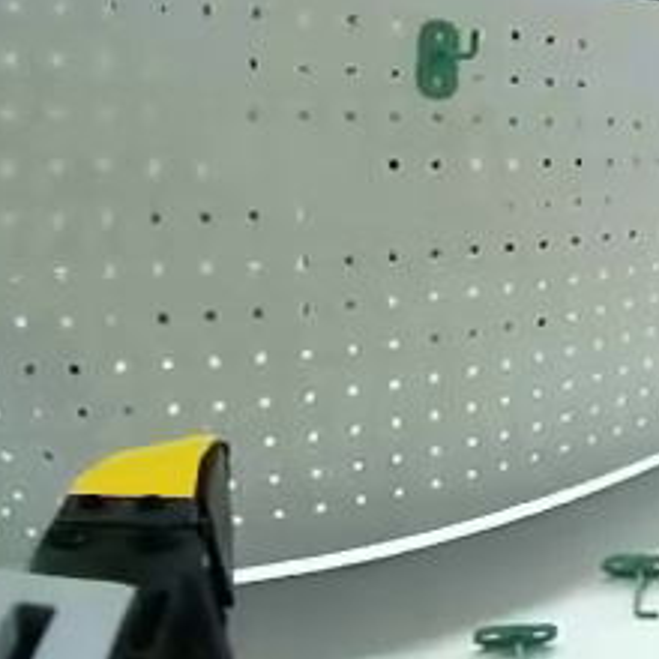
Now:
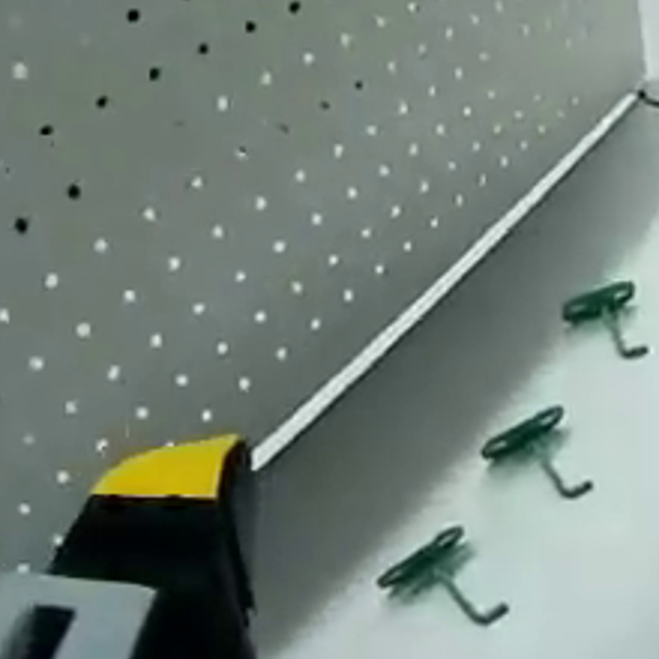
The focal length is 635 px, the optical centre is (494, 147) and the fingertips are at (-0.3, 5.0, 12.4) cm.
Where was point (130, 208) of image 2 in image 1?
[294, 343]
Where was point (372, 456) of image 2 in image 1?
[383, 607]
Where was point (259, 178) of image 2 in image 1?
[404, 366]
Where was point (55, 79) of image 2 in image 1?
[272, 232]
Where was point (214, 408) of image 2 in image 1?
[286, 513]
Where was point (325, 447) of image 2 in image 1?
[347, 585]
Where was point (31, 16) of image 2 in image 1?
[269, 181]
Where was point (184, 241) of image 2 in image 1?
[322, 385]
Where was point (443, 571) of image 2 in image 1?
out of view
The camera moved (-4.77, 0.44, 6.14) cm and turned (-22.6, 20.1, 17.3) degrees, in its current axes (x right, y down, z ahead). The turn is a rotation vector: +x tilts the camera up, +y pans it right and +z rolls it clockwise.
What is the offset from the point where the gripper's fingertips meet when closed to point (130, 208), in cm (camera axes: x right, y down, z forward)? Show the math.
In image 1: (294, 343)
Lens distortion: too large to triangulate
Depth by eye ≈ 22.7 cm
Right of the camera ≈ -14.8 cm
Down from the camera ≈ 2.5 cm
Offset = (right, down, depth) − fingertips = (-14.8, 2.5, 22.7) − (-0.3, 5.0, 12.4) = (-14.5, -2.5, 10.3) cm
If I closed now, would that point be between the fingertips? no
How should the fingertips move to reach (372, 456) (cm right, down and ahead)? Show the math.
In image 1: (383, 607)
Lens distortion: too large to triangulate
Depth by eye ≈ 29.0 cm
Right of the camera ≈ -6.2 cm
Down from the camera ≈ 15.7 cm
Offset = (right, down, depth) − fingertips = (-6.2, 15.7, 29.0) − (-0.3, 5.0, 12.4) = (-5.9, 10.7, 16.6) cm
If I closed now, would that point be between the fingertips? no
